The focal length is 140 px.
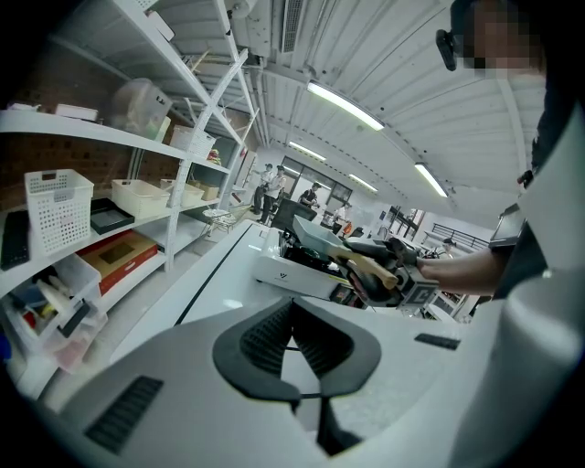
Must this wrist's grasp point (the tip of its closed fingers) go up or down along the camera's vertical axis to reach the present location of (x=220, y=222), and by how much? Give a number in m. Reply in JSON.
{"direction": "up", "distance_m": 0.186}

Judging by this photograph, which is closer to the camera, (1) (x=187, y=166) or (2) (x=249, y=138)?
(1) (x=187, y=166)

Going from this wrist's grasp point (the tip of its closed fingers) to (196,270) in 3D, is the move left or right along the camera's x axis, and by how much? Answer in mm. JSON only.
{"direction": "left", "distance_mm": 212}

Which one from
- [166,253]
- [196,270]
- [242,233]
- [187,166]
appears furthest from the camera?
[166,253]

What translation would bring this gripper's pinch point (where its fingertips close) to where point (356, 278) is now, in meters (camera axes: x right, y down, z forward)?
(0.106, 0.024, 0.113)

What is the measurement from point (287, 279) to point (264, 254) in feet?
0.25

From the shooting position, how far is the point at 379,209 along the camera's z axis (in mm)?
4413

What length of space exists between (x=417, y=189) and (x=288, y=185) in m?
4.12

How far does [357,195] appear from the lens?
14.641 feet

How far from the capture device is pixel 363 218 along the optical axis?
179.21 inches

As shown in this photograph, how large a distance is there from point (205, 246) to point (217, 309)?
1721 mm

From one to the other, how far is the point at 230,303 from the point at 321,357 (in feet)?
0.67

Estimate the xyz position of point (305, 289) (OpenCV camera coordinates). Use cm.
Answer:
(3.3, 13.1, 31.4)

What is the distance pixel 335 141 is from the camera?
315.3 cm

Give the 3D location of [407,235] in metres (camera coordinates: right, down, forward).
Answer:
(4.069, 0.039, 4.042)

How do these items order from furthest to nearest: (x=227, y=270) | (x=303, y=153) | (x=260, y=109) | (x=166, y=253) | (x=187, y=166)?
(x=303, y=153)
(x=260, y=109)
(x=166, y=253)
(x=187, y=166)
(x=227, y=270)

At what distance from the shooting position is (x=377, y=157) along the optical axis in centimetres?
291.4

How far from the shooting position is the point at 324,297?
1.062 feet

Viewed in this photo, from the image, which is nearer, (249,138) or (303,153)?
(249,138)

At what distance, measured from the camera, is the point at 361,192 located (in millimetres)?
4429

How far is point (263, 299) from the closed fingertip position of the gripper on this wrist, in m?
0.19

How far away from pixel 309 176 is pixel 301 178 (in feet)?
0.95

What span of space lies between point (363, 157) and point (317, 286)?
4223 mm

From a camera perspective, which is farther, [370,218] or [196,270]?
[370,218]

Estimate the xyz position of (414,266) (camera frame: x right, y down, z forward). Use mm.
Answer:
(221, 58, 197)

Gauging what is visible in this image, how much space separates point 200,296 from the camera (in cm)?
20.5

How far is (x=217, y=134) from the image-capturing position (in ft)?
4.90
